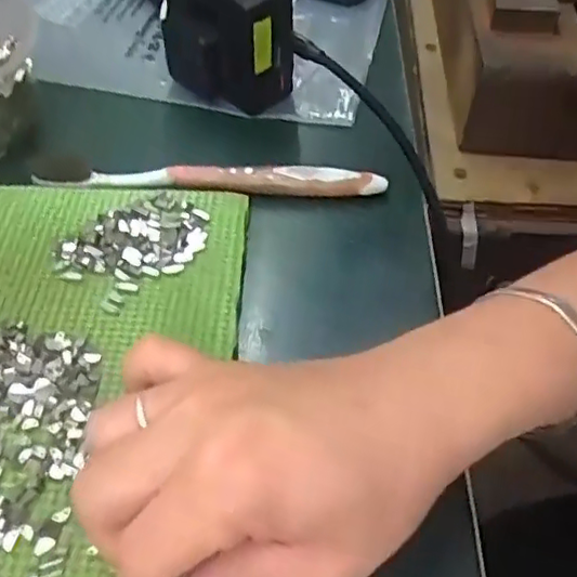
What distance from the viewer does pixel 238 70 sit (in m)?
0.390

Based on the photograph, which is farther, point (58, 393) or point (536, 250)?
point (536, 250)

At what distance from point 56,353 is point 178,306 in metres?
0.054

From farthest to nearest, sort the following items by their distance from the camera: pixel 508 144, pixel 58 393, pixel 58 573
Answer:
pixel 508 144 → pixel 58 393 → pixel 58 573

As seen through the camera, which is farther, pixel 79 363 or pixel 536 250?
pixel 536 250

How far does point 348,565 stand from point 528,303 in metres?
0.109

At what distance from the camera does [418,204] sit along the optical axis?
0.354 metres

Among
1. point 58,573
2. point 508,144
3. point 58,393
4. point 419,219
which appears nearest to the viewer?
point 58,573

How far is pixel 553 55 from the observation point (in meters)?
0.359

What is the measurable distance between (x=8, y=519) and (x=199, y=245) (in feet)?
0.459

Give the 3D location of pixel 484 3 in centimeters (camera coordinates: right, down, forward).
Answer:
(11.0, -16.0, 37.9)

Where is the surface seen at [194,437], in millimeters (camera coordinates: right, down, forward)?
(-26, 41, 189)

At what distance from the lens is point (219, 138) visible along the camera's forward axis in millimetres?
407

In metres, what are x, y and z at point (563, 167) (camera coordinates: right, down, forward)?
(0.157, -0.069, 0.389)

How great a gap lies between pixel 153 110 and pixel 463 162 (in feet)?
0.620

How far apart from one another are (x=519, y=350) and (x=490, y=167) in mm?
187

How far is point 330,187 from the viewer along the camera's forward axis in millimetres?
351

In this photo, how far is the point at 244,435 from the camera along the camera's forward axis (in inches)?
7.31

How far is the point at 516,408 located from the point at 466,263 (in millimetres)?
187

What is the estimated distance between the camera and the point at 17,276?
1.027 feet

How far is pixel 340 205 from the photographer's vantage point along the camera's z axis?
13.96 inches

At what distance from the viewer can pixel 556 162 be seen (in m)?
0.389
